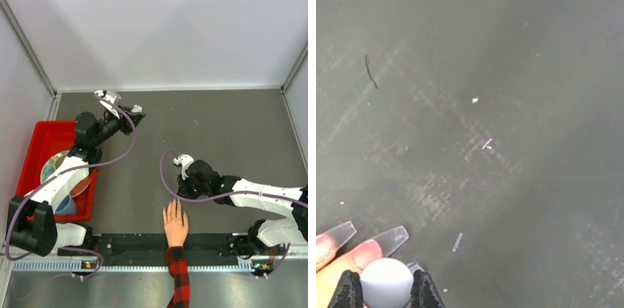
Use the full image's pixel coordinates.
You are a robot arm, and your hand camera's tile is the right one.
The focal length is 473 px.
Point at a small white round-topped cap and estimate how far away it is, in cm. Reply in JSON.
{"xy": [387, 289], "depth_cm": 12.9}
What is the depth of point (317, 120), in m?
0.190
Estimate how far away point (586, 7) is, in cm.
15.9
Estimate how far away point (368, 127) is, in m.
0.185
